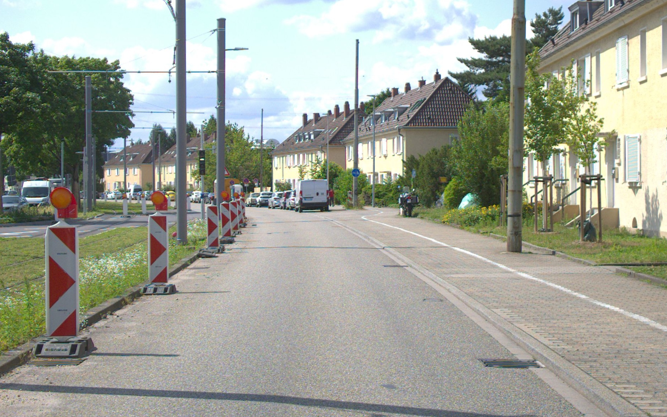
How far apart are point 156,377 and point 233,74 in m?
51.6

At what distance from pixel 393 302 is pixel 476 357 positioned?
493 centimetres

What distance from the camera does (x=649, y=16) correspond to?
34582 millimetres

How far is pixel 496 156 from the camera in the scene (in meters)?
45.1

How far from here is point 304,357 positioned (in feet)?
35.0

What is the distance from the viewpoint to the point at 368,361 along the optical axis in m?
10.5

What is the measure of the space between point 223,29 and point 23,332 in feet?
164

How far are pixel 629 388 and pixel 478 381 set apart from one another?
122 centimetres

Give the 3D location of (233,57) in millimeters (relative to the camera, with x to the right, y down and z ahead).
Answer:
(-4927, -7391, 60509)

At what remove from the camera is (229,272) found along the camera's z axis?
2212cm

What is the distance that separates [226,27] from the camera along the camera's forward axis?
6067 cm

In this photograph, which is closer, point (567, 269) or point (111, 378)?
point (111, 378)

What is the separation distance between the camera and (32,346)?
36.6 feet

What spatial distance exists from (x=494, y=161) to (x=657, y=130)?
11.6 metres

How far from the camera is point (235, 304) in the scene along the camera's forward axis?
51.3ft

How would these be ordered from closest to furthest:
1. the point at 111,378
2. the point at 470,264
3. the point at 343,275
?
the point at 111,378
the point at 343,275
the point at 470,264

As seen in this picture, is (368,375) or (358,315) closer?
(368,375)

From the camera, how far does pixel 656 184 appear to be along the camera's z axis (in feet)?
111

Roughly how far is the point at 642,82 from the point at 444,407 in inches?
1131

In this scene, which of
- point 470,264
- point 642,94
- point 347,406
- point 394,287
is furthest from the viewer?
point 642,94

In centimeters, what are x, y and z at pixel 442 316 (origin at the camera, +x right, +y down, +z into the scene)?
(126, 124, 1436)

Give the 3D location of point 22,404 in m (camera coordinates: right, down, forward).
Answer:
(-2.15, 1.35, 8.52)

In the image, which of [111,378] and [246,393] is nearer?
[246,393]
